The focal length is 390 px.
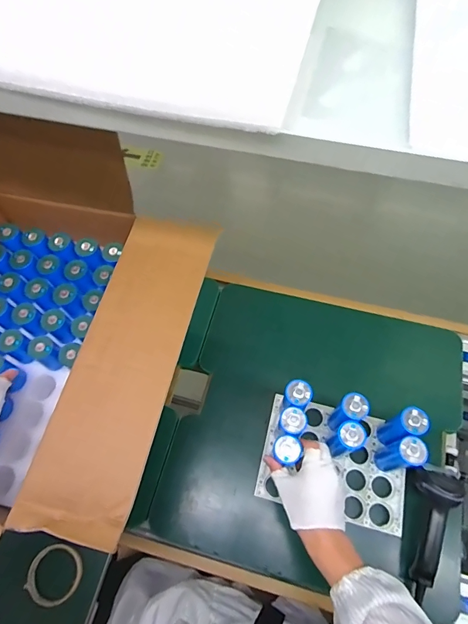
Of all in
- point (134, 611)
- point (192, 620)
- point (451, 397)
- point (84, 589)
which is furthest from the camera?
point (451, 397)

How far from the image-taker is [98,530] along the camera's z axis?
450 mm

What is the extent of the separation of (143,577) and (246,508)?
8.48 inches

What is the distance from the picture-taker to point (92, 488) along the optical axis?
1.556 ft

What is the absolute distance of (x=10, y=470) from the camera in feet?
1.972

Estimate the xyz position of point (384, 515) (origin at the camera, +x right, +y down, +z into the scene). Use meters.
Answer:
(0.249, 0.338, 0.654)

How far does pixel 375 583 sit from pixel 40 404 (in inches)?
21.03

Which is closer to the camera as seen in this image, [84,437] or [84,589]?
[84,437]

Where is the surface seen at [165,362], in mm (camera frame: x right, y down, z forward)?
(-92, 67, 530)

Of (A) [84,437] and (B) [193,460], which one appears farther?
(B) [193,460]

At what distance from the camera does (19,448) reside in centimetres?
61.3

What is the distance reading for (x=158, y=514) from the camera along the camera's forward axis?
2.245 feet

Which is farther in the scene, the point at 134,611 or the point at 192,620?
the point at 134,611

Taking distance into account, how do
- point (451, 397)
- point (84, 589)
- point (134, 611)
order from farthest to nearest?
point (451, 397) > point (84, 589) > point (134, 611)

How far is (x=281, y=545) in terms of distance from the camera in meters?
0.641

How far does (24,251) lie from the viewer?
27.42 inches

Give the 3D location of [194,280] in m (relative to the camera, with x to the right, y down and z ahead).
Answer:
(-0.058, -0.046, 0.583)

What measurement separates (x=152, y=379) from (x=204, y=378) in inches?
10.16

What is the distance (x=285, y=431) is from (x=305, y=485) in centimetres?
7.6

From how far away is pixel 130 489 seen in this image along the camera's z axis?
46.7 cm

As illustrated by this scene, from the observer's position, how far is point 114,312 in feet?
1.856

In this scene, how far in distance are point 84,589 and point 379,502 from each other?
0.505 metres

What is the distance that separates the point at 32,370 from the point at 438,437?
0.723 m
